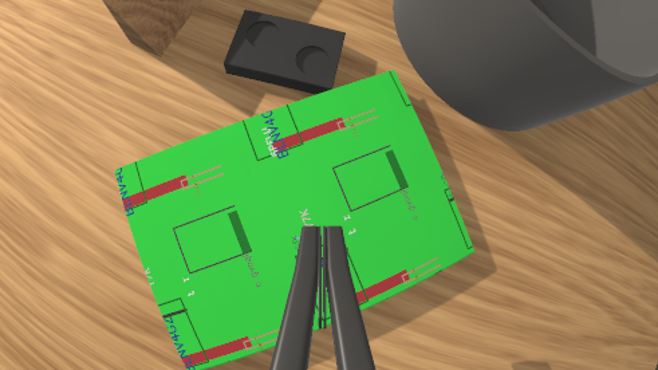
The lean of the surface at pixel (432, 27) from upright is 5 degrees.
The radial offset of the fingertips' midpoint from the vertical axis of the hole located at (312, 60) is 11cm.
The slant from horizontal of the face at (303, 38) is 0 degrees.
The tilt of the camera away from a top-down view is 11 degrees.
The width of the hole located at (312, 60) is 2cm.
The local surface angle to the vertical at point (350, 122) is 90 degrees.
